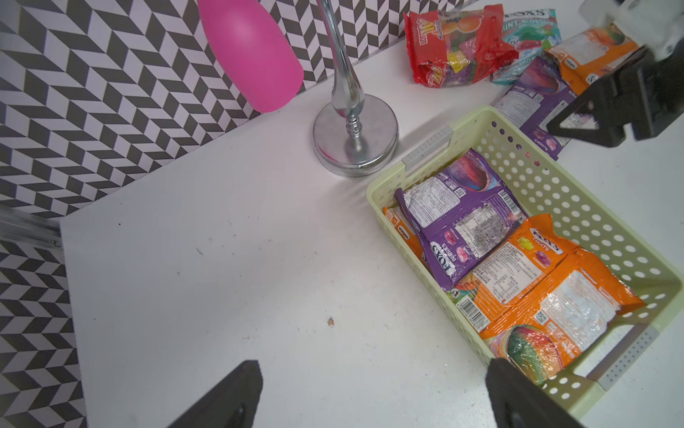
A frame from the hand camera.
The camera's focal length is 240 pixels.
Operator: Distance of the purple candy bag @ (462, 218) from the gripper fingertips? Round it.
Robot: 26 centimetres.
Operator: Distance of the pale-green basket @ (554, 192) from the gripper fingertips? Round it.
Robot: 33 centimetres.
